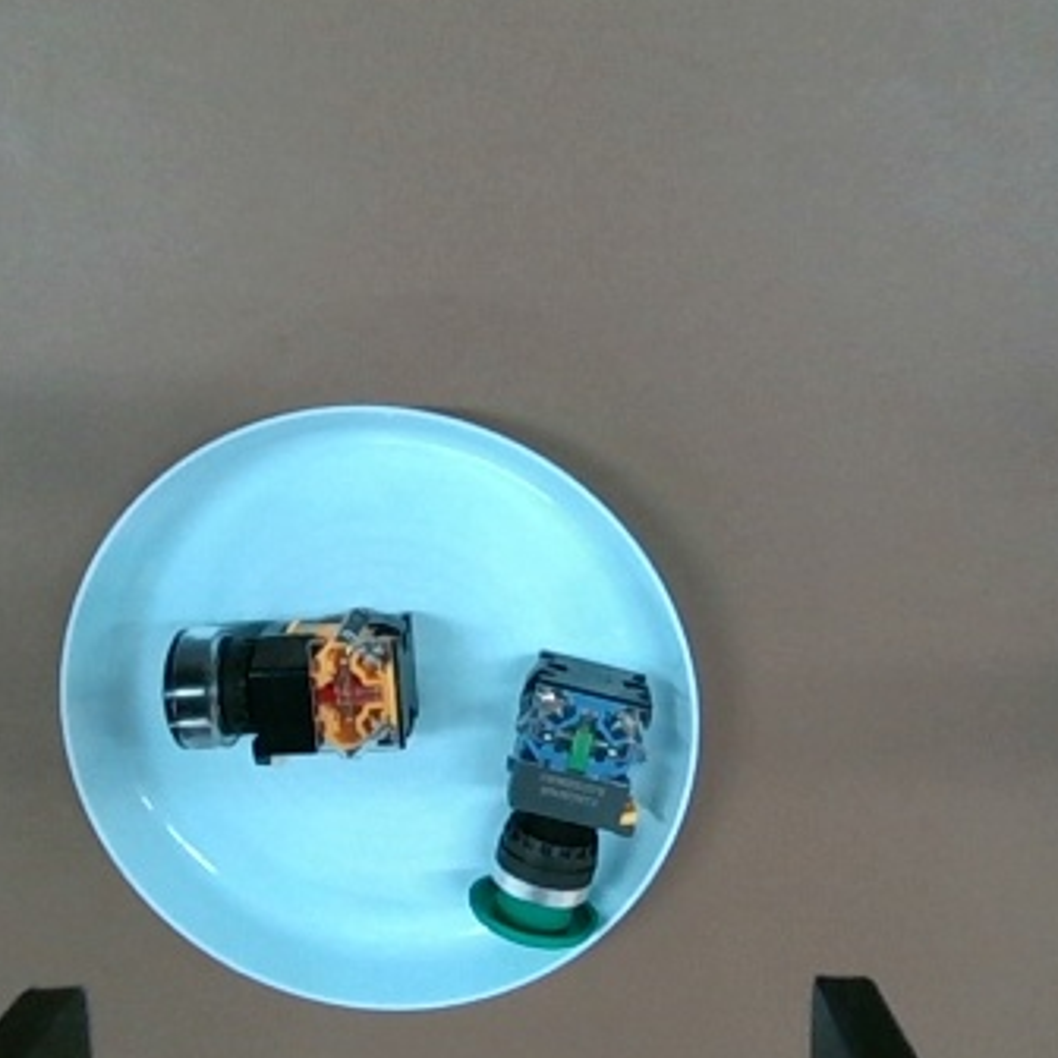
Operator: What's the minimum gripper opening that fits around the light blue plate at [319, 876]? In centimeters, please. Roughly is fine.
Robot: 19 centimeters.
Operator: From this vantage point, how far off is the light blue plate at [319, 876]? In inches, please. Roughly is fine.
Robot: 15 inches.
